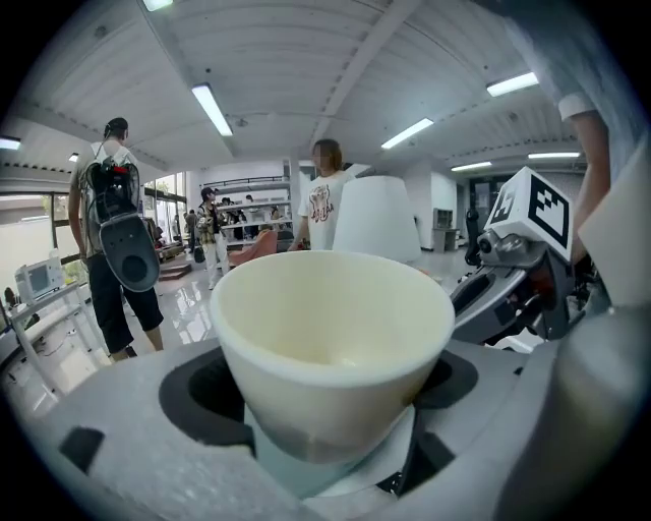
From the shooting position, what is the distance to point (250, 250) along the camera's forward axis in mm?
2002

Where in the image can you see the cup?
(331, 326)

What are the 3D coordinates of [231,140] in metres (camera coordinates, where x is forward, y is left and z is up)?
(2.372, 1.929, 2.417)

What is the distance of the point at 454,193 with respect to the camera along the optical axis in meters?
3.940

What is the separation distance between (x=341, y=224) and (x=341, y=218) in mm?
14

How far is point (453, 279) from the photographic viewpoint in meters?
2.298

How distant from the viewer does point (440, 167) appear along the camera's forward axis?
3.605 m

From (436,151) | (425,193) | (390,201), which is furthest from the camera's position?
(425,193)

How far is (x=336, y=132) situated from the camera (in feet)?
8.710

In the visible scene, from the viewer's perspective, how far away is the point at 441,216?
12.669 ft

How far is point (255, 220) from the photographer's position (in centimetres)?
310.1

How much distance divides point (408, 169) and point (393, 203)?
5273 millimetres

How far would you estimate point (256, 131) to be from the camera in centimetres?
233.5

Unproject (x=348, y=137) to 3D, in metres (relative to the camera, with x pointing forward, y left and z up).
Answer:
(2.866, -0.489, 2.694)

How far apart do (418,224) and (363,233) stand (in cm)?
496.8

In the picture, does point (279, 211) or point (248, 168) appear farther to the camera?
point (248, 168)

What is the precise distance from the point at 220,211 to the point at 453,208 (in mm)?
6558

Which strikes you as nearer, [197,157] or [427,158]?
[197,157]
